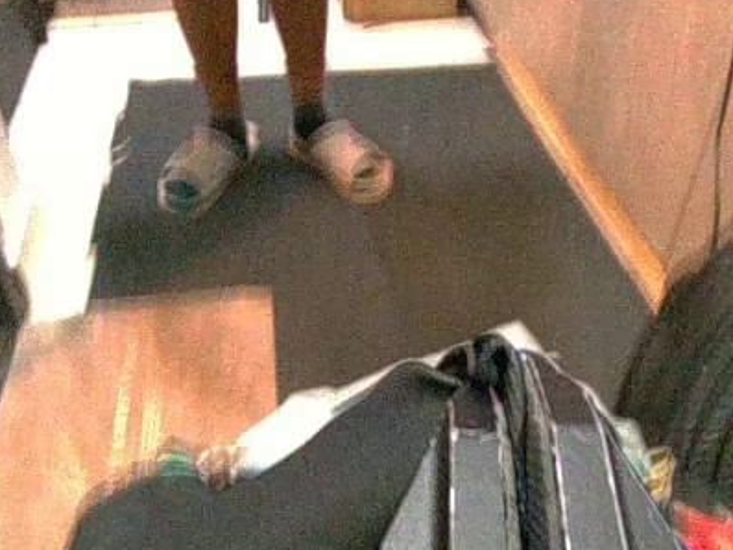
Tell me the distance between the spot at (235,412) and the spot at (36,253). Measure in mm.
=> 461
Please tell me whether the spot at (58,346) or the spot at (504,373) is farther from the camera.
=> spot at (58,346)
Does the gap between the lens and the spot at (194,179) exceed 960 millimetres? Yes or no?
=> yes
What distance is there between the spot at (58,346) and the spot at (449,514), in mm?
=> 1105
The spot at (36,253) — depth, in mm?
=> 1218
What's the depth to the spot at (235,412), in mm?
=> 994
